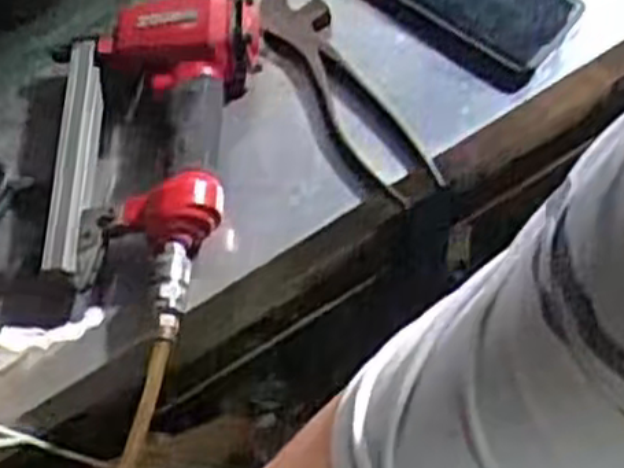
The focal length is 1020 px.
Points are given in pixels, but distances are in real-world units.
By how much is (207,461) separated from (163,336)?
51.9cm

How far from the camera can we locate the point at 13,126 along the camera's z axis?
750 mm

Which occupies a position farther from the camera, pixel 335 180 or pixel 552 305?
pixel 335 180

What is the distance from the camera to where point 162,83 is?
0.719 meters

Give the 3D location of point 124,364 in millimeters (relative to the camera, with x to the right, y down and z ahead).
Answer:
(-122, 85, 659)

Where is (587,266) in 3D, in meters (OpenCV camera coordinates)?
(0.086, 0.010, 0.320)

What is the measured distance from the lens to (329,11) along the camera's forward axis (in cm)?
76.6

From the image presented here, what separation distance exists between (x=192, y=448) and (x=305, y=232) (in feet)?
1.558

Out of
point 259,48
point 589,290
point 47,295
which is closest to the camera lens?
point 589,290

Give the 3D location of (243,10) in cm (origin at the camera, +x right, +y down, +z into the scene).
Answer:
(-4.8, -15.7, 72.0)

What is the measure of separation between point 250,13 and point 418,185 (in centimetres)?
17.1

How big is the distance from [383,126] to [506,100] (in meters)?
0.088

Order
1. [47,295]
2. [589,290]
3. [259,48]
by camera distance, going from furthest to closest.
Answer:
1. [259,48]
2. [47,295]
3. [589,290]

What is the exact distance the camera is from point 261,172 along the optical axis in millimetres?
703

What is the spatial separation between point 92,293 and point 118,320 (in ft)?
0.085

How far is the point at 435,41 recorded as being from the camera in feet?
2.455

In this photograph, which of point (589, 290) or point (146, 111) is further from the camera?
point (146, 111)

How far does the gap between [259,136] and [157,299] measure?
0.152 meters

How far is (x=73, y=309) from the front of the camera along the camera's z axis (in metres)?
0.662

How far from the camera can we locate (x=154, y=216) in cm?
66.5

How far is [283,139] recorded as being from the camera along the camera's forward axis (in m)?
0.723

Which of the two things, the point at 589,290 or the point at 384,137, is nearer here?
the point at 589,290

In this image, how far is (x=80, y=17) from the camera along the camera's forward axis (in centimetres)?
81.5
